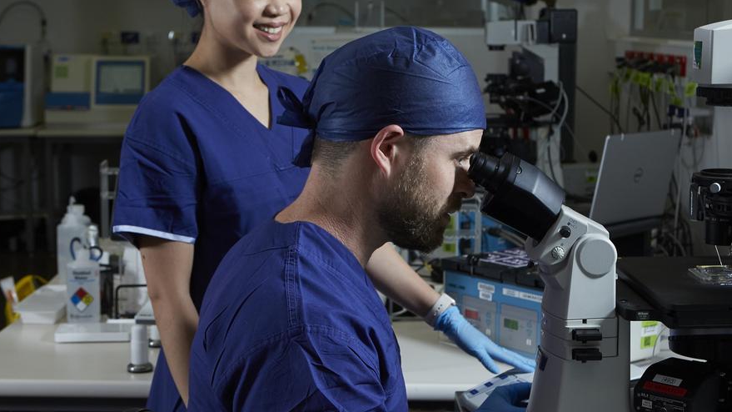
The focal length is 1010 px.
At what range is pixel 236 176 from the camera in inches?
66.7

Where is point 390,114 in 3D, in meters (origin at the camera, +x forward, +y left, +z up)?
(1.17, -0.03, 0.11)

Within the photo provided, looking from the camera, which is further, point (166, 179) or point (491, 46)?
point (491, 46)

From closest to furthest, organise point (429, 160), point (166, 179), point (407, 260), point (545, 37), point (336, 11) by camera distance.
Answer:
1. point (429, 160)
2. point (166, 179)
3. point (407, 260)
4. point (545, 37)
5. point (336, 11)

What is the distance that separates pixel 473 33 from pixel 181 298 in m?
3.82

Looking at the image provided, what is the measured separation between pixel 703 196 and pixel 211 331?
0.61 meters

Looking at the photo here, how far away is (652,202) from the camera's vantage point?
2.82 metres

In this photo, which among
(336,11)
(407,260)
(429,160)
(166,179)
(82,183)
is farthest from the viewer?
(82,183)

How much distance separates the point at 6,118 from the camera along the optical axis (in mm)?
6225

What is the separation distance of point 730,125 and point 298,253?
6.80 ft

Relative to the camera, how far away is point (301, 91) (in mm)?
1888

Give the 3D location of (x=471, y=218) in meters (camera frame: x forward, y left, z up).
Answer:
(2.65, -0.28, -0.03)

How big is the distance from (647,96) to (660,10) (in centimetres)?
54

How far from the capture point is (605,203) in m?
2.66

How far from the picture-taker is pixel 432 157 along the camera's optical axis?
1.19 metres

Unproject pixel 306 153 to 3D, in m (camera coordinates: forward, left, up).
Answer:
(1.29, 0.08, 0.07)

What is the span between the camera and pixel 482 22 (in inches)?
224

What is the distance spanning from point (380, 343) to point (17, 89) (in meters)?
5.61

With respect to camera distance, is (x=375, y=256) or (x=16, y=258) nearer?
(x=375, y=256)

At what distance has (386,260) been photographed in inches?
72.6

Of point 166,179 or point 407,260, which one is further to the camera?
point 407,260

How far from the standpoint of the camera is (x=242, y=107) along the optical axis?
1.76 meters

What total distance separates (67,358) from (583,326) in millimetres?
1353
